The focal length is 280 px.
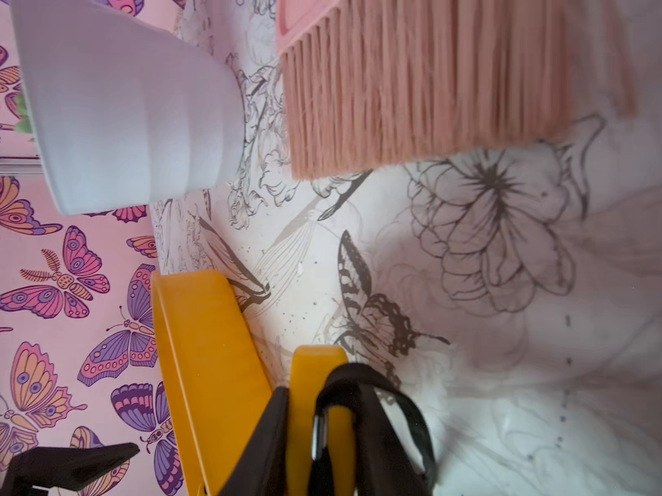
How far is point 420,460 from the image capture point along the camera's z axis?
0.123 meters

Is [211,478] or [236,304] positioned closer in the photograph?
[211,478]

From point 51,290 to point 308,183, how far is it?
2.728 ft

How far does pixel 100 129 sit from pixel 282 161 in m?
0.098

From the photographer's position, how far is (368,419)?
0.256 ft

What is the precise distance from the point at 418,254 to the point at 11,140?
83.3 cm

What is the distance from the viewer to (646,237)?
0.209 feet

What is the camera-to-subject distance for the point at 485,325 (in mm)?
94

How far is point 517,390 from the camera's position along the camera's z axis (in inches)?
3.51

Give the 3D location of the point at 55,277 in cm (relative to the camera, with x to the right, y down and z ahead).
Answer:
(-66.9, 6.7, 65.4)

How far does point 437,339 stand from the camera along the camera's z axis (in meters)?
0.109

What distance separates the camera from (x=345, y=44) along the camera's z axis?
0.109 metres

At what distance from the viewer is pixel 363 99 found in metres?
0.106

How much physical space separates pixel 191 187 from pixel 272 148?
0.243 ft

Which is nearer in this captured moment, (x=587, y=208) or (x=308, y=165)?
(x=587, y=208)

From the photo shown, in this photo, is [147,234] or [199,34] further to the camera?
[147,234]

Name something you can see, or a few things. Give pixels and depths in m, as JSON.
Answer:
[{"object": "mustard slab", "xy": [207, 365], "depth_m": 0.215}, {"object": "yellow tape measure", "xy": [318, 373], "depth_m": 0.086}, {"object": "dark wedge", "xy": [73, 460], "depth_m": 0.222}]

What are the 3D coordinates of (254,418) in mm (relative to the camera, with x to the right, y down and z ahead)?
(-58, 118, 208)
